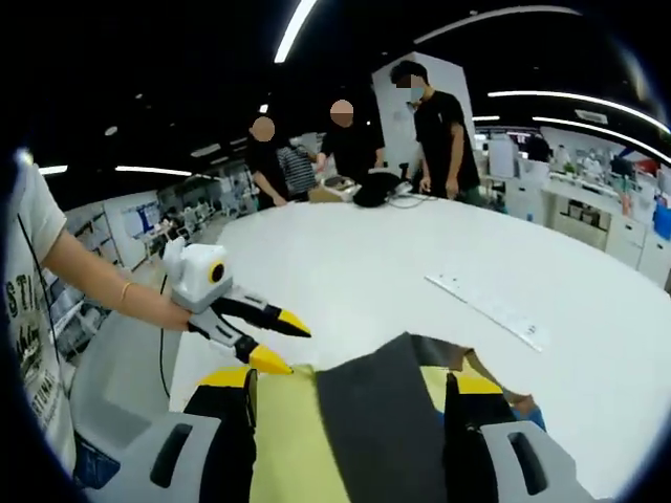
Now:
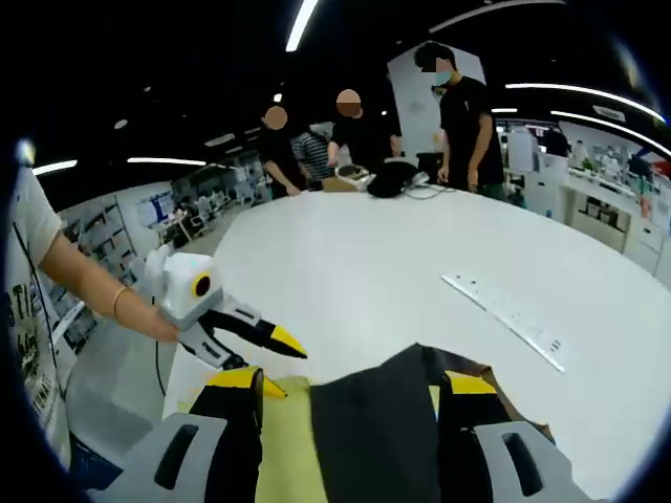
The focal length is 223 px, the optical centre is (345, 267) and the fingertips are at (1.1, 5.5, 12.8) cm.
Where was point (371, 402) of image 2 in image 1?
[371, 386]
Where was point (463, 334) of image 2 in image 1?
[447, 323]
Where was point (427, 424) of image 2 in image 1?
[423, 409]
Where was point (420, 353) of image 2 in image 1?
[409, 341]
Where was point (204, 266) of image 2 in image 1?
[220, 254]
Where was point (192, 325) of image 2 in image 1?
[206, 309]
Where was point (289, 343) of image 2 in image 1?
[295, 323]
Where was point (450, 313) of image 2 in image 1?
[434, 307]
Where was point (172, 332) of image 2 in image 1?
[185, 318]
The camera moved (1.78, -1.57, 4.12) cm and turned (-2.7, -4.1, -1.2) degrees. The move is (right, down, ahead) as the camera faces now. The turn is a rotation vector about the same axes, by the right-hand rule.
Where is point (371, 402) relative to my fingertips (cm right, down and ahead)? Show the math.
Match in image 1: (371, 386)
Lens distortion: too large to triangulate
Depth ≈ 21.5 cm
Right of the camera ≈ 2.9 cm
Down from the camera ≈ 15.1 cm
Offset = (right, down, depth) − fingertips = (2.9, 15.1, 21.5) − (1.1, 5.5, 12.8) = (1.8, 9.6, 8.7) cm
Between the fingers? no
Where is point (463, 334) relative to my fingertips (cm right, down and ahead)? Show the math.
Match in image 1: (447, 323)
Lens distortion: too large to triangulate
Depth ≈ 27.3 cm
Right of the camera ≈ 16.7 cm
Down from the camera ≈ 9.5 cm
Offset = (right, down, depth) − fingertips = (16.7, 9.5, 27.3) − (1.1, 5.5, 12.8) = (15.6, 4.0, 14.5) cm
Between the fingers? no
